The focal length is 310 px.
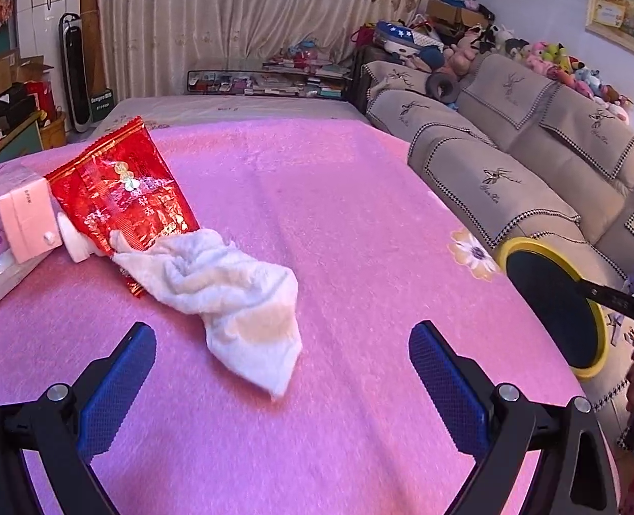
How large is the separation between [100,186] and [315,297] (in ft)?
0.536

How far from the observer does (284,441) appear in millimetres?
139

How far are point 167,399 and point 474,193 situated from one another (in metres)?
1.236

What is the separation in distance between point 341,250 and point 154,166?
0.502ft

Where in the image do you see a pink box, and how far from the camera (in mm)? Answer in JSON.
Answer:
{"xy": [25, 216], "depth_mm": 130}

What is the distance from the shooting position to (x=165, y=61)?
200.6 cm

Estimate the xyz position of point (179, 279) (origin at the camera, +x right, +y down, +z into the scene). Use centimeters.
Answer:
(-7.8, 1.3, 16.6)

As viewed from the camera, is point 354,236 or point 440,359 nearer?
point 440,359

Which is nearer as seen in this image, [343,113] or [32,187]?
[32,187]

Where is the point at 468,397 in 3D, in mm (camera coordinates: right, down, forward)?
(42, 38, 72)

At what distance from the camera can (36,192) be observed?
133 mm

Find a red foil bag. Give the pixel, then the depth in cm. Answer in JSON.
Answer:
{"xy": [124, 191], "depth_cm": 17.4}

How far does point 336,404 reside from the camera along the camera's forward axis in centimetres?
15.9

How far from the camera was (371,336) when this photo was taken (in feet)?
0.636

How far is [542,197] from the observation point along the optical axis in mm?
1016

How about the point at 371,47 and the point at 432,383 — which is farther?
the point at 371,47

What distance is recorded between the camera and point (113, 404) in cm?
6.7

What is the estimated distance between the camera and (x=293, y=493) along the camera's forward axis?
120mm

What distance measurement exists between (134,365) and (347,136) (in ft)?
1.132
